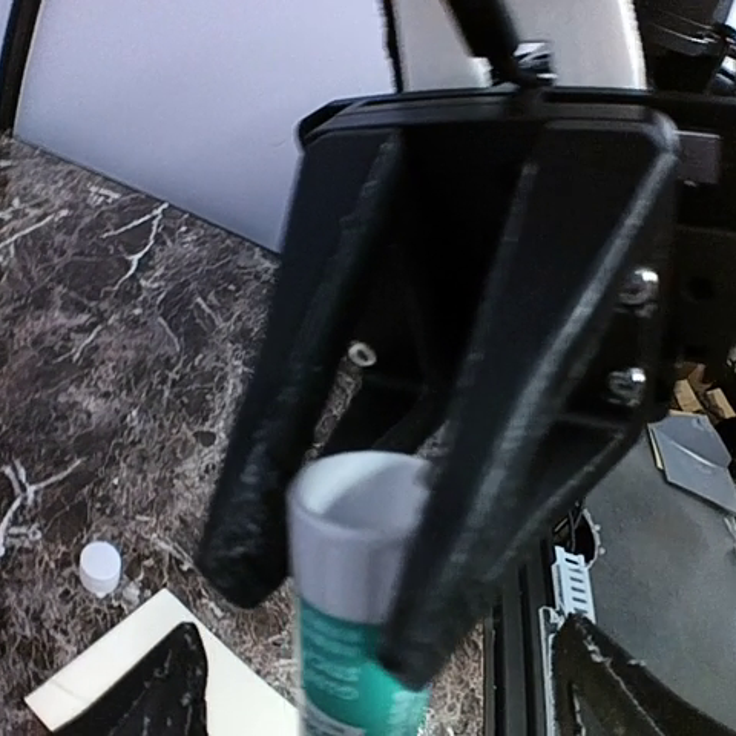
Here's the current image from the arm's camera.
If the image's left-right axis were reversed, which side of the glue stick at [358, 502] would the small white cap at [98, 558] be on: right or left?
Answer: right
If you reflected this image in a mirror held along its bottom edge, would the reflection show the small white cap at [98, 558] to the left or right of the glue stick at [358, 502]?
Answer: left
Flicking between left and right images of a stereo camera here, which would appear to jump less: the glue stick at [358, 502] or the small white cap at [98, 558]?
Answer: the small white cap
